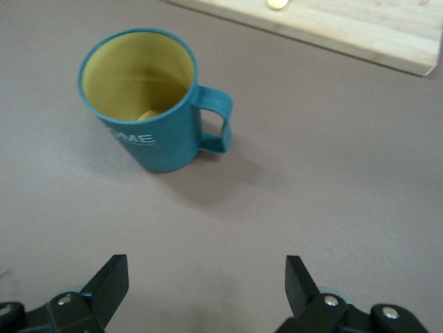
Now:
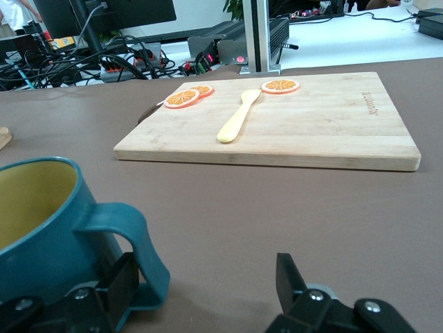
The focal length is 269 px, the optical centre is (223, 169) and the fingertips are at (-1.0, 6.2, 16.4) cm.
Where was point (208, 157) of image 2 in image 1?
[255, 22]
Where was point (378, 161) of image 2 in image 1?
[400, 62]
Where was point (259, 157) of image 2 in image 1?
[301, 33]
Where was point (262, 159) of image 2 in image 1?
[304, 35]
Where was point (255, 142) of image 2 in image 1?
[302, 15]
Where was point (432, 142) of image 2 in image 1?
out of view
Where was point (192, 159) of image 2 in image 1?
[240, 19]
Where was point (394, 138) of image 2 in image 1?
[425, 41]
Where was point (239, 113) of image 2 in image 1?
out of view
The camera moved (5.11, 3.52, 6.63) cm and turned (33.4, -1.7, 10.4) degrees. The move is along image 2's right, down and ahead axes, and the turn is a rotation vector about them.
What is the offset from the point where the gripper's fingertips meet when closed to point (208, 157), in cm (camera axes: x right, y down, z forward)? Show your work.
Same point in image 1: (255, 22)
Lens distortion: small
Corrected for the turn = (255, 22) rotated by (-33.4, 1.7, -10.4) degrees = (248, 187)
Parallax in x = 248 - 208 = 40 px
Pixels from centre = 248 - 223 = 25 px
Depth = (focal length * move right - pixels from centre * move ahead) / parallax = (269 * 5.11 - 25 * 6.63) / 40 = (1374.59 - 165.75) / 40 = 1208.84 / 40 = 30.2 cm
Right of the camera = (x - centre x) * depth / focal length = (208 - 223) * 30.2 / 269 = -1.7 cm
Down from the camera = (y - centre y) * depth / focal length = (157 - 169) * 30.2 / 269 = -1.3 cm
From the fingertips = (right, down, depth) - fingertips = (-1.7, -1.3, 30.2) - (-1.0, 6.2, 16.4) = (-0.7, -7.5, 13.8) cm
If I closed now, would that point be between the fingertips? no
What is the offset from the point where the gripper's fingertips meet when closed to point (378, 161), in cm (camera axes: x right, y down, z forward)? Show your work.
Same point in image 1: (400, 62)
Lens distortion: small
Corrected for the turn = (400, 62) rotated by (-33.4, 1.7, -10.4) degrees = (390, 194)
Parallax in y = 194 - 161 = 33 px
Pixels from centre = 194 - 169 = 25 px
Depth = (focal length * move down - pixels from centre * move ahead) / parallax = (269 * 3.52 - 25 * 6.63) / 33 = (946.88 - 165.75) / 33 = 781.13 / 33 = 23.7 cm
Right of the camera = (x - centre x) * depth / focal length = (378 - 223) * 23.7 / 269 = 13.7 cm
Down from the camera = (y - centre y) * depth / focal length = (161 - 169) * 23.7 / 269 = -0.7 cm
From the fingertips = (right, down, depth) - fingertips = (13.7, -0.7, 23.7) - (-1.0, 6.2, 16.4) = (14.7, -6.9, 7.3) cm
If I closed now, would that point be between the fingertips? no
